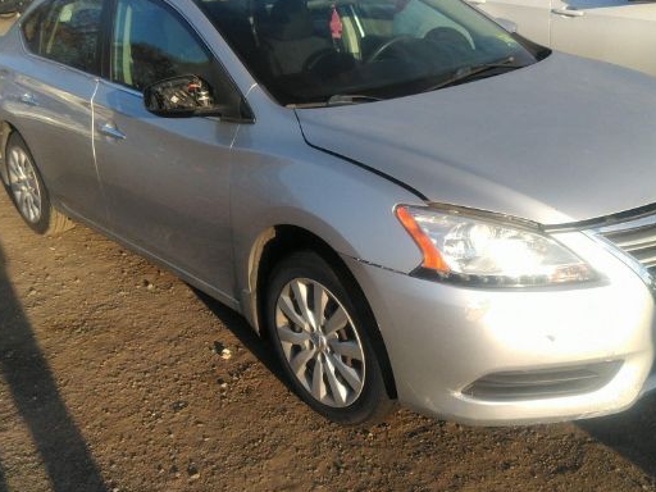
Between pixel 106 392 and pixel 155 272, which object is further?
pixel 155 272

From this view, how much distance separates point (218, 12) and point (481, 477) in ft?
7.19

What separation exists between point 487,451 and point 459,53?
1.82 metres

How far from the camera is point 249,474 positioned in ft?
10.0

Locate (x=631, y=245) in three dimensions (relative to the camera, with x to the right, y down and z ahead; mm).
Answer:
(964, -2, 2594)

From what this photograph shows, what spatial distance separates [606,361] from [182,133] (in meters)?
1.94

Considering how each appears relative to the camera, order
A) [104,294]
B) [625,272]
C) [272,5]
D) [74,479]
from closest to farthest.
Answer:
[625,272] < [74,479] < [272,5] < [104,294]

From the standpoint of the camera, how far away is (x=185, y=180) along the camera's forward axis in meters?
3.53

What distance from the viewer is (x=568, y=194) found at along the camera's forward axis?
2.61m

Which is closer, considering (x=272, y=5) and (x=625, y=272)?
(x=625, y=272)

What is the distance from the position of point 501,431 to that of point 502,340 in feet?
2.58

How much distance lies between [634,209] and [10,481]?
2.43 metres

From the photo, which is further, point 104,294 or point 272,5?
point 104,294

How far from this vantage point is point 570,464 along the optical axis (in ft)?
9.74

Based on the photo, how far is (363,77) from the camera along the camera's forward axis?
136 inches

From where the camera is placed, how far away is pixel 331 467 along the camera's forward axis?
3.05 m

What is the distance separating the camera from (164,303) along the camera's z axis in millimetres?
4380

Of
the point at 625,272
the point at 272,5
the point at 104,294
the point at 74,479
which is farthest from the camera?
the point at 104,294

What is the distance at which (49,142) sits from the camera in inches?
182

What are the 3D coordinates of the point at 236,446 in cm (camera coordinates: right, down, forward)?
(-35, 78, 321)

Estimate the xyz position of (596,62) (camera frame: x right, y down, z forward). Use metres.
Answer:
(1.31, -0.90, 3.95)

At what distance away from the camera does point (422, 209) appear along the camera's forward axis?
8.65 feet

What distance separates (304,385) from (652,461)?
1325 mm
